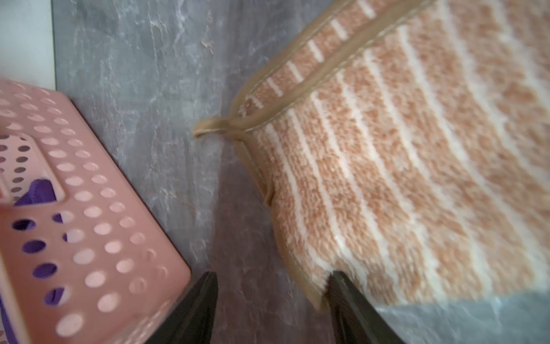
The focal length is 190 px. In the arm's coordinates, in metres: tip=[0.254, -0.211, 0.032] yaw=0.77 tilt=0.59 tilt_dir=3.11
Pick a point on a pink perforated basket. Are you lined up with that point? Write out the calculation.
Pink perforated basket: at (89, 227)
Going straight down, the gripper lands at: (283, 265)
Error right in the image ≈ -0.116 m
Error up in the image ≈ 0.017 m
Image right, in the arm's axes = (cos(yaw), sin(yaw)) = (cos(0.77), sin(0.77)) = (0.718, 0.696)
Image up, in the arm's axes = (-sin(yaw), cos(yaw)) = (-0.696, 0.718)
Move = error right × image right + error up × image up = -0.116 × (0.718, 0.696) + 0.017 × (-0.696, 0.718) = (-0.095, -0.069) m
Goal = tip + move = (0.254, -0.211) + (-0.095, -0.069) = (0.159, -0.280) m
Length of the move = √((-0.095)² + (-0.069)²) = 0.117 m
Lined up (within 0.02 m)? 0.117 ≥ 0.02, so no
